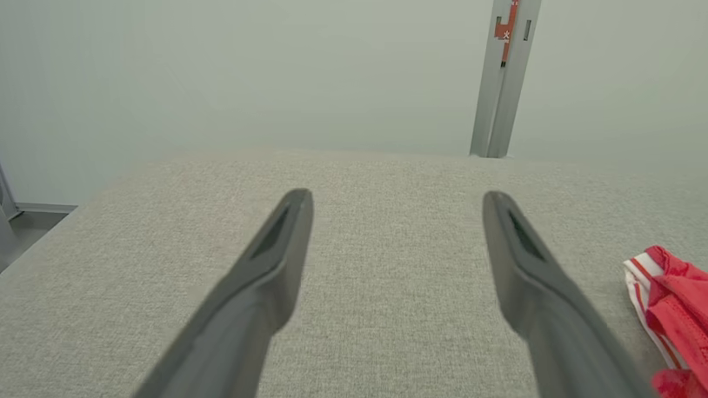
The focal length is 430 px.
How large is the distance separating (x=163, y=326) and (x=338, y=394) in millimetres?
124

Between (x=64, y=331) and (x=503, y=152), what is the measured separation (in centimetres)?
75.9

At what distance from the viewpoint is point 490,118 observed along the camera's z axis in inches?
31.55

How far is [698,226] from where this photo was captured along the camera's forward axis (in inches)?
14.87

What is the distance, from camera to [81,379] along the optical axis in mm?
251

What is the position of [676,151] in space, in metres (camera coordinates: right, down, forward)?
(0.654, -0.096, 0.803)

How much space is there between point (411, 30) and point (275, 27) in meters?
0.239

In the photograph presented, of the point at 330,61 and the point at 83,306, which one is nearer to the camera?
the point at 83,306

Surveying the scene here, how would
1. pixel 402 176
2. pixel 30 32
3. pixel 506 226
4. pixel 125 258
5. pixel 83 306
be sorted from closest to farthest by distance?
1. pixel 506 226
2. pixel 83 306
3. pixel 125 258
4. pixel 402 176
5. pixel 30 32

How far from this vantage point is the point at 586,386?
0.060 meters

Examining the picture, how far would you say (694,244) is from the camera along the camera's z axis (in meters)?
0.350

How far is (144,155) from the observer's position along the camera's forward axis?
2.879 ft

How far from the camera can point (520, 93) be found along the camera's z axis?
0.773 m

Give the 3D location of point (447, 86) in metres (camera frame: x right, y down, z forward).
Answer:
(0.174, -0.210, 0.772)

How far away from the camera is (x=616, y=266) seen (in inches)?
12.71

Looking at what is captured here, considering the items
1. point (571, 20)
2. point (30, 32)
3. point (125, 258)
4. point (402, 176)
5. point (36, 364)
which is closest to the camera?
point (36, 364)

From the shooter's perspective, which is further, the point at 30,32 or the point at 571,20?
the point at 30,32

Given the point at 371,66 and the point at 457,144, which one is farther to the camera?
the point at 457,144

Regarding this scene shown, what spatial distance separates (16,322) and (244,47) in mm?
589

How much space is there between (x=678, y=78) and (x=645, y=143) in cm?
13.5

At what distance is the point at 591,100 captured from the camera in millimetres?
768

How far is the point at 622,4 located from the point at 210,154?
712 mm

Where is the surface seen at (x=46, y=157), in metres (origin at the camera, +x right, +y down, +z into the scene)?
(-0.635, -0.086, 0.901)
